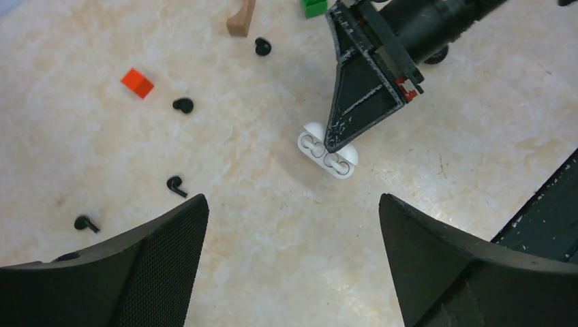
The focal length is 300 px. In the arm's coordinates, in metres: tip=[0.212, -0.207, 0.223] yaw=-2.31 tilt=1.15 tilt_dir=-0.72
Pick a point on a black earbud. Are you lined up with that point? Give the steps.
Black earbud: at (173, 183)
Going straight down, the gripper lands at: (303, 229)
Offset right in the picture: about -0.158 m
Offset up in the picture: about 0.053 m
Picture right, in the arm's axes = (cos(yaw), sin(yaw)) = (cos(-2.31), sin(-2.31)) = (-0.674, -0.739)
Picture up, in the arm's axes = (-sin(yaw), cos(yaw)) = (0.739, -0.674)
Move = offset right * picture right + offset up * picture up = -0.158 * (-0.674, -0.739) + 0.053 * (0.739, -0.674) = (0.146, 0.081) m
New position = tip + move = (0.212, -0.207) + (0.146, 0.081) = (0.358, -0.126) m
Length of the move = sqrt(0.146^2 + 0.081^2) = 0.167 m
Lined up (within 0.02 m)? 0.167 >= 0.02, so no
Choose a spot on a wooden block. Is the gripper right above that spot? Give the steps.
Wooden block: at (239, 22)
Going straight down, the gripper lands at: (303, 229)
Offset right in the picture: about -0.084 m
Offset up in the picture: about 0.271 m
Picture right, in the arm's axes = (cos(yaw), sin(yaw)) = (cos(-2.31), sin(-2.31)) = (-0.674, -0.739)
Picture up, in the arm's axes = (-sin(yaw), cos(yaw)) = (0.739, -0.674)
Move = offset right * picture right + offset up * picture up = -0.084 * (-0.674, -0.739) + 0.271 * (0.739, -0.674) = (0.257, -0.121) m
New position = tip + move = (0.212, -0.207) + (0.257, -0.121) = (0.469, -0.328) m
Length of the move = sqrt(0.257^2 + (-0.121)^2) = 0.284 m
Lined up (within 0.02 m)? 0.284 >= 0.02, so no
